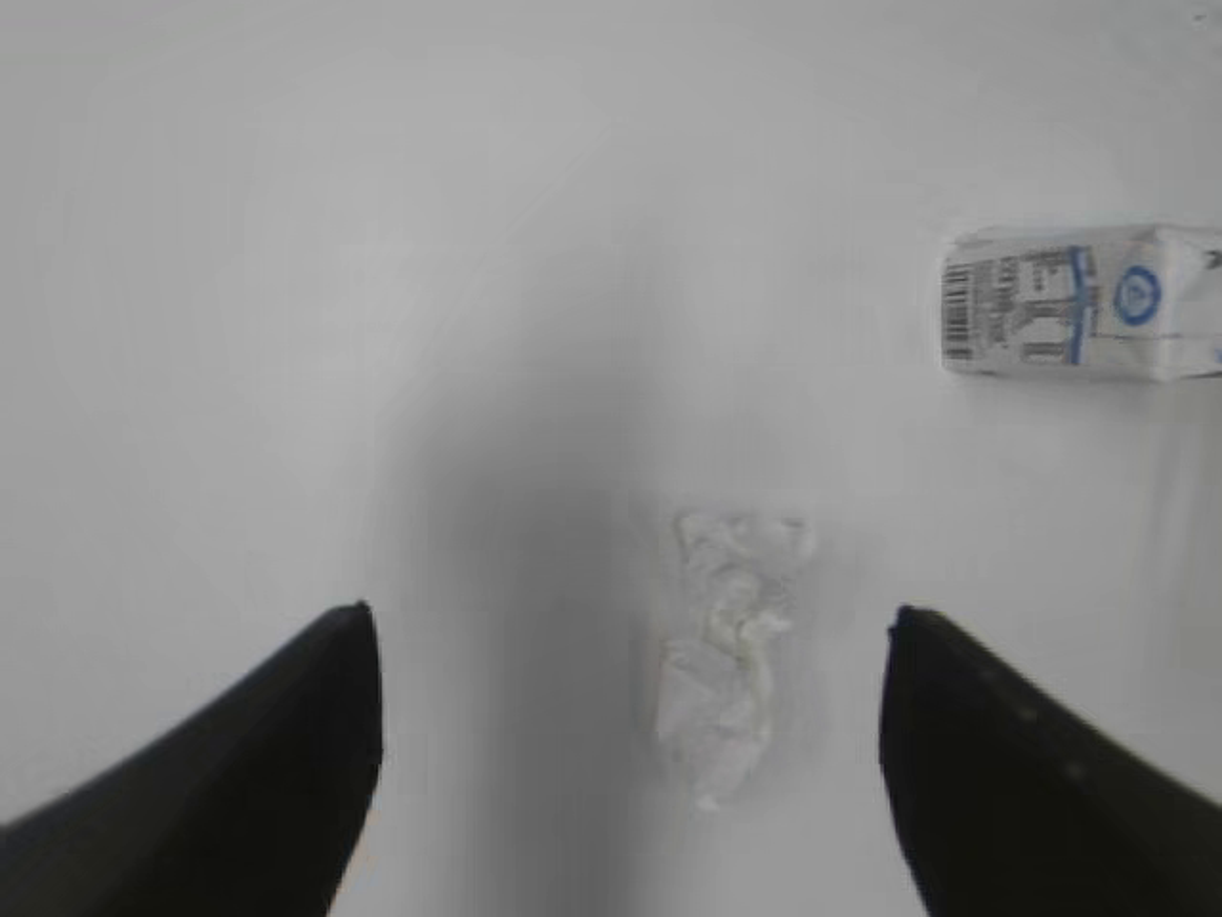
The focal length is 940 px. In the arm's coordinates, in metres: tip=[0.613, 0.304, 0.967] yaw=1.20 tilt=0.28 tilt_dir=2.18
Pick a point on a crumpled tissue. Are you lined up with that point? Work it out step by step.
Crumpled tissue: at (726, 650)
Going straight down, the gripper lands at: (527, 446)
Error right in the picture ≈ 0.062 m
Error up in the picture ≈ -0.065 m
Picture right, in the arm's axes = (cos(yaw), sin(yaw)) = (cos(1.20), sin(1.20)) = (0.362, 0.932)
Picture up, in the arm's axes = (-sin(yaw), cos(yaw)) = (-0.932, 0.362)
Move = error right * picture right + error up * picture up = 0.062 * (0.362, 0.932) + (-0.065) * (-0.932, 0.362) = (0.083, 0.034) m
Goal = tip + move = (0.613, 0.304) + (0.083, 0.034) = (0.696, 0.338) m
Length of the move = sqrt(0.083^2 + 0.034^2) = 0.090 m
Lined up (within 0.02 m)? 0.090 >= 0.02, so no
